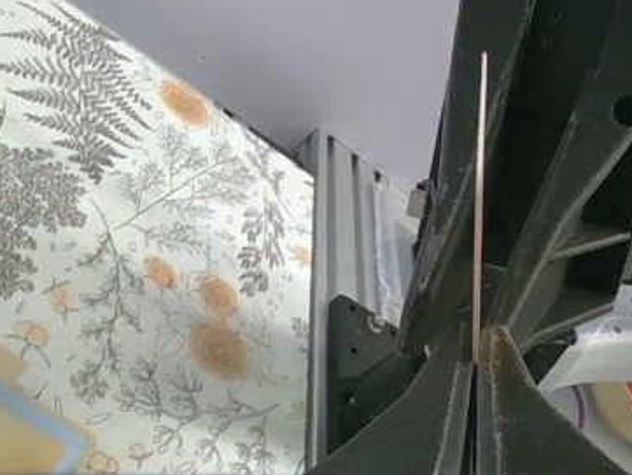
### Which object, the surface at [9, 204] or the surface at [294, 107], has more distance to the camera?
the surface at [294, 107]

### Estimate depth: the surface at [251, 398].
17.6 inches

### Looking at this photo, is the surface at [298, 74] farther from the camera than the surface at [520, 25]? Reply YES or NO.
YES

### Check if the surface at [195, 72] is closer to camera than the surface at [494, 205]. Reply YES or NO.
NO

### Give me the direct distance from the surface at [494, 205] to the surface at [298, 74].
19.3 inches

